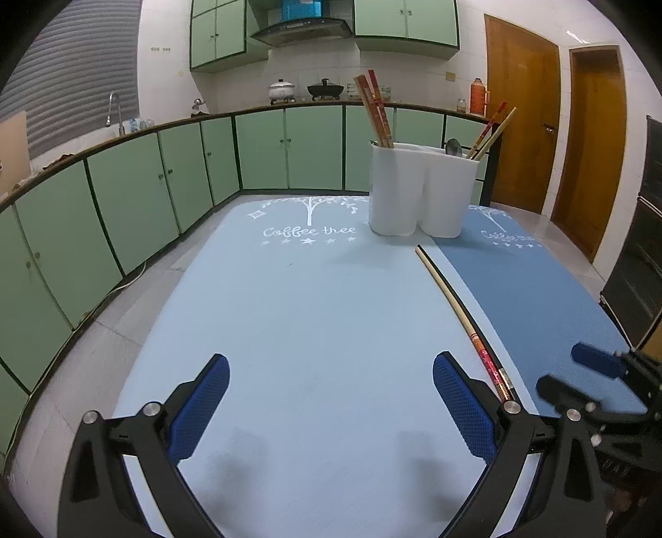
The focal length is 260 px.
**camera to the light blue mat at (289, 331) distance pls**
0.209m

**camera to pixel (223, 341) distance pls**
0.198m

**camera to the white two-compartment holder at (421, 190) distance pls**
0.309m

**camera to pixel (484, 279) distance pls**
0.263m

